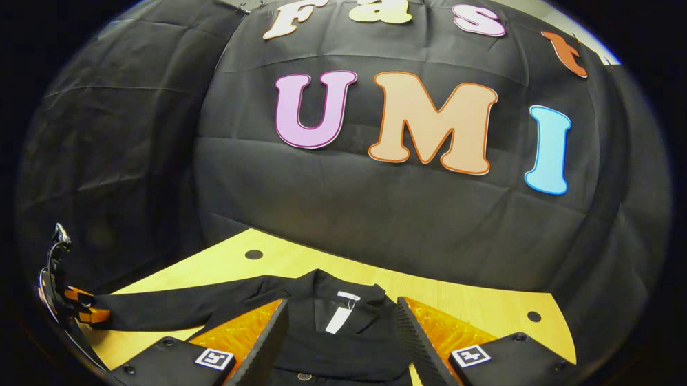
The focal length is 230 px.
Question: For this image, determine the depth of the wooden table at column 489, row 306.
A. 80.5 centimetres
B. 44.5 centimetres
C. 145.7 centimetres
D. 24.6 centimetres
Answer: B.

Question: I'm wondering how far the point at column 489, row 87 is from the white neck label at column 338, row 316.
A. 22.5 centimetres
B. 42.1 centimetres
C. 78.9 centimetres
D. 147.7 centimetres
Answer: C.

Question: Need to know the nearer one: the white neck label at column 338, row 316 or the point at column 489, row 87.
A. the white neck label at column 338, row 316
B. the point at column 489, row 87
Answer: A.

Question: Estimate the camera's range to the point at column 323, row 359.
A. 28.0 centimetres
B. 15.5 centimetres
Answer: A.

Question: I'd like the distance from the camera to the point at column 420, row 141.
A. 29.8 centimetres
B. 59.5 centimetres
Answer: B.

